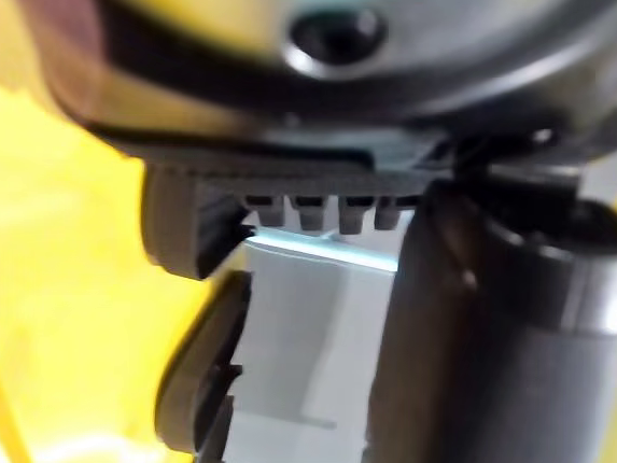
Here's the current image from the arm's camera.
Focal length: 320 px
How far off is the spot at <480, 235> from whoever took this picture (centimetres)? The depth is 4.4 centimetres.
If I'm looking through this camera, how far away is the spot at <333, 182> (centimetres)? 7.0 centimetres from the camera.
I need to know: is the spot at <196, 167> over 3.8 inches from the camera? no
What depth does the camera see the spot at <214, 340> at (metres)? About 0.394 metres.
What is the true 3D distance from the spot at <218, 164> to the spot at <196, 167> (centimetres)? It's about 0.5 centimetres.
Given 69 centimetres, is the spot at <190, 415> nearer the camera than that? yes
